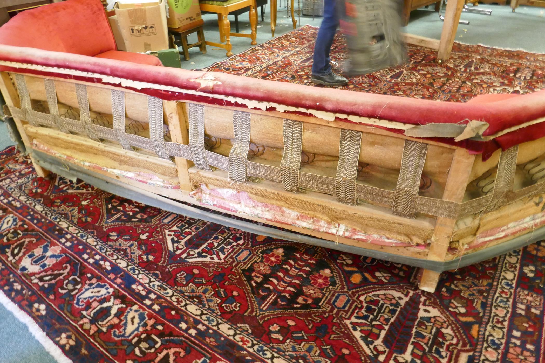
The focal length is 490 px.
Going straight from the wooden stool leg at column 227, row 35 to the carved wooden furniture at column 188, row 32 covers 0.3 m.
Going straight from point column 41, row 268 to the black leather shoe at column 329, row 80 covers 2.2 m.
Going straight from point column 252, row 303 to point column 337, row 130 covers 0.8 m.
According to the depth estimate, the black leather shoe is 3.4 m from the camera.
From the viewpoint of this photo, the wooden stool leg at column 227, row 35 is 4.2 m away.
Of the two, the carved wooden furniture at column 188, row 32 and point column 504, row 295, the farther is the carved wooden furniture at column 188, row 32.
